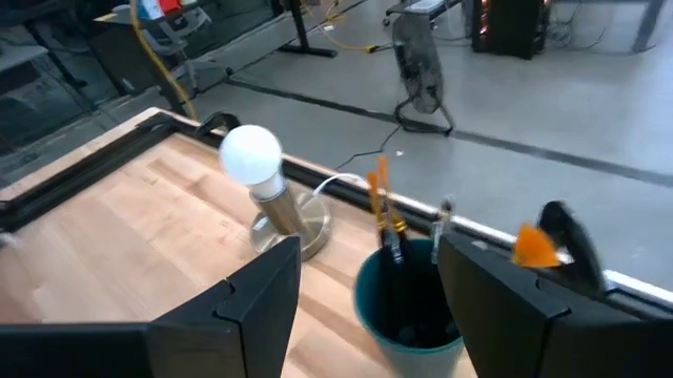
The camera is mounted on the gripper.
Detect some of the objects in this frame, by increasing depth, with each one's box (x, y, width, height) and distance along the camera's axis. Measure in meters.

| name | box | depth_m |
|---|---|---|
| paint brush | [367, 172, 22, 76] | 0.228 |
| paint brush | [379, 155, 34, 104] | 0.236 |
| dark green cup | [353, 239, 111, 139] | 0.237 |
| lamp with white bulb | [220, 125, 110, 135] | 0.313 |
| black floor fan | [392, 14, 63, 122] | 1.739 |
| black computer tower | [471, 0, 80, 60] | 2.298 |
| yellow cable | [129, 0, 70, 121] | 2.311 |
| black computer tower | [89, 25, 68, 71] | 2.900 |

